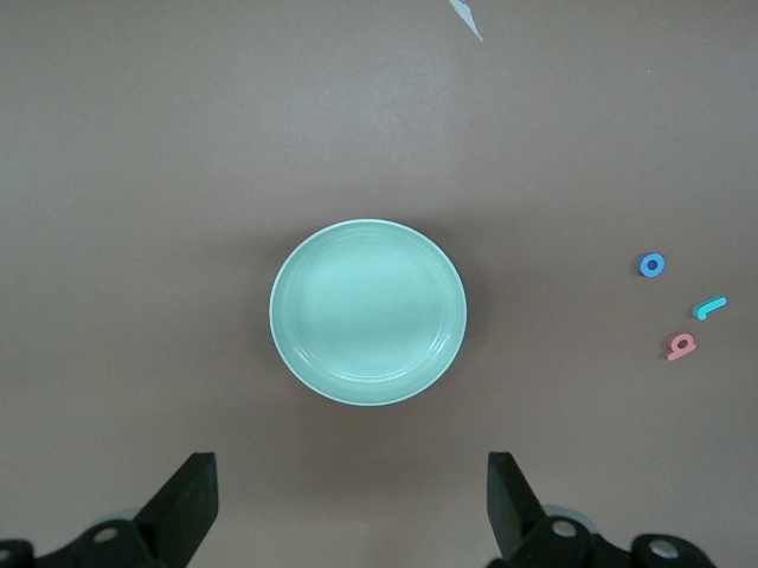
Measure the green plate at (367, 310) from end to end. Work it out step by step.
Actual size ≈ 19.7 cm
Edge pixels: (270, 312), (466, 312)
Apparent size = 466 − 270 = 196 px
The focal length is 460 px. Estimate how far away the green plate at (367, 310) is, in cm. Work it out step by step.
Depth = focal length × actual size ÷ apparent size = 460 × 19.7 ÷ 196 = 46.2 cm
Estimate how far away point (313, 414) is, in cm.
51.6
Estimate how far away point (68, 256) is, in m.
0.463
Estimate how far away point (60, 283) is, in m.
0.470
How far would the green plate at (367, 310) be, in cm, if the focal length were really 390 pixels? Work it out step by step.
Depth = focal length × actual size ÷ apparent size = 390 × 19.7 ÷ 196 = 39.2 cm
